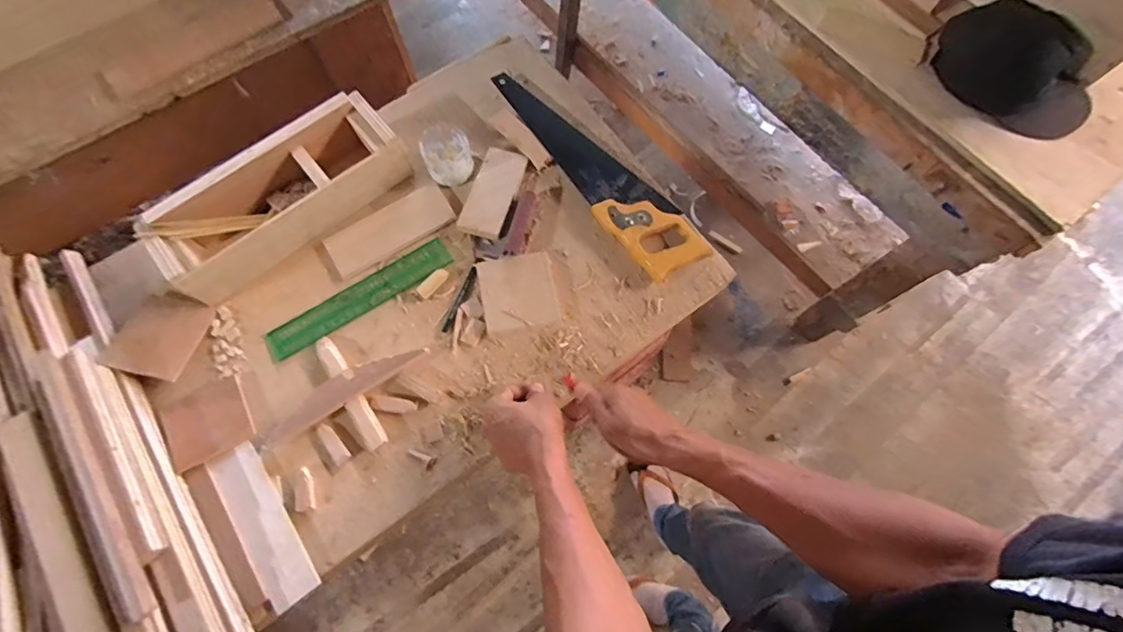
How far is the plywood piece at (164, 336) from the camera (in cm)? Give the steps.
Edge pixels: (183, 294), (133, 375)
Actual size ≈ 11.8 cm
Apparent size = √((183 - 133)² + (375 - 294)²) = 95 px
Focal length ≈ 490 px
Distance = focal length · actual size / apparent size = 490 · 11.8 / 95 = 60.9 cm
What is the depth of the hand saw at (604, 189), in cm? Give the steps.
Edge pixels: (501, 72), (680, 268)
Actual size ≈ 38.1 cm
Apparent size = √((680 - 501)² + (268 - 72)²) = 265 px
Distance = focal length · actual size / apparent size = 490 · 38.1 / 265 = 70.4 cm
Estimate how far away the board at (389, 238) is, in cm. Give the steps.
Edge pixels: (331, 262), (447, 199)
Actual size ≈ 18.1 cm
Apparent size = √((447 - 331)² + (262 - 199)²) = 132 px
Distance = focal length · actual size / apparent size = 490 · 18.1 / 132 = 67.2 cm
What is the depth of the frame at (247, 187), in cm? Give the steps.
Edge pixels: (167, 288), (401, 139)
Actual size ≈ 36.5 cm
Apparent size = √((401 - 167)² + (288 - 139)²) = 277 px
Distance = focal length · actual size / apparent size = 490 · 36.5 / 277 = 64.6 cm
